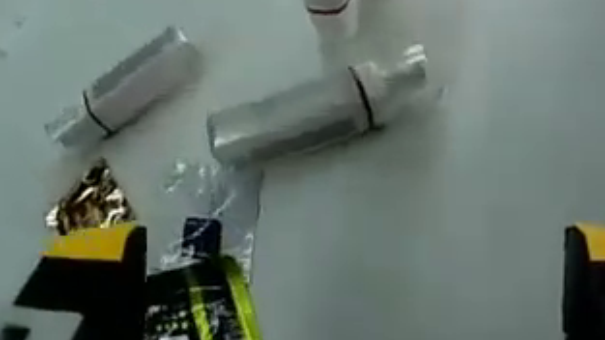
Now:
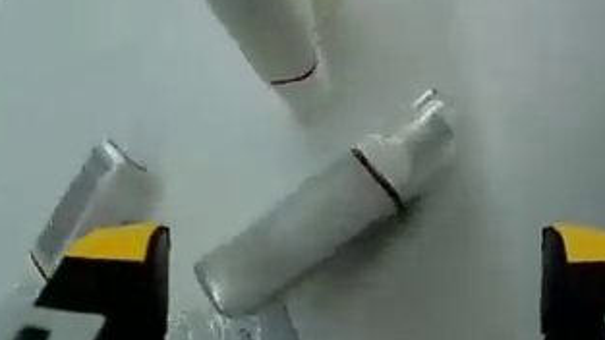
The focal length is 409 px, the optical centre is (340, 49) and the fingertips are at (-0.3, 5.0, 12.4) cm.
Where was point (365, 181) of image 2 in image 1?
[351, 94]
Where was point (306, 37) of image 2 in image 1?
out of view
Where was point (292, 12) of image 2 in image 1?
out of view
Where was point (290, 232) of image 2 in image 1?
[284, 117]
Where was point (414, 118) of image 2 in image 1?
[403, 61]
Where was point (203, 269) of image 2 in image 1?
[214, 121]
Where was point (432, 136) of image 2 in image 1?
[409, 77]
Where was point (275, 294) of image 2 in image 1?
[259, 159]
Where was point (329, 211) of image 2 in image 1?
[317, 108]
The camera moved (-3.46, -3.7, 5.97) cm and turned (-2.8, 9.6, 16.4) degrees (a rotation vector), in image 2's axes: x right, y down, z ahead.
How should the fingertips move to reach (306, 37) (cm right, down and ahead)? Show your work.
Same point in image 1: out of view, so can't triangulate
Depth ~ 15.9 cm
Right of the camera = (x - centre x) * depth / focal length = (306 - 340) * 15.9 / 409 = -1.3 cm
Down from the camera = (y - centre y) * depth / focal length = (37 - 49) * 15.9 / 409 = -0.5 cm
From the fingertips = (right, down, depth) - fingertips = (-1.3, -0.5, 15.9) - (-0.3, 5.0, 12.4) = (-1.0, -5.5, 3.5) cm
Between the fingers? no
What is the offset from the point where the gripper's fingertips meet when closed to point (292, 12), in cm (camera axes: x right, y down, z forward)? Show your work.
Same point in image 1: out of view, so can't triangulate
Depth ~ 14.5 cm
Right of the camera = (x - centre x) * depth / focal length = (292 - 340) * 14.5 / 409 = -1.7 cm
Down from the camera = (y - centre y) * depth / focal length = (12 - 49) * 14.5 / 409 = -1.3 cm
From the fingertips = (right, down, depth) - fingertips = (-1.7, -1.3, 14.5) - (-0.3, 5.0, 12.4) = (-1.4, -6.3, 2.1) cm
Between the fingers? no
